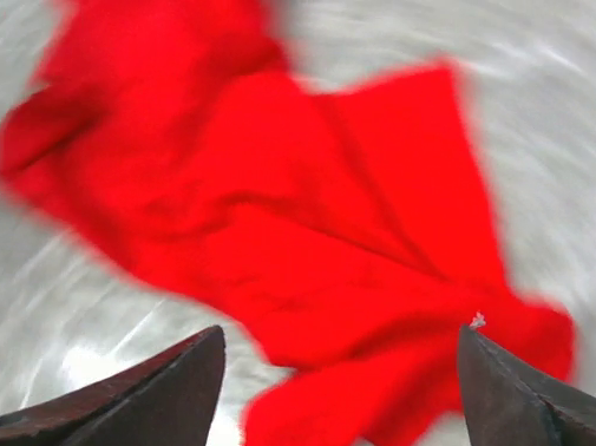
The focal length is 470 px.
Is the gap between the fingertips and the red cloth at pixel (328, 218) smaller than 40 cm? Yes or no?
yes

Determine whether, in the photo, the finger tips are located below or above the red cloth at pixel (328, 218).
below

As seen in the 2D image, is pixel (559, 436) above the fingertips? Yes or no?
no

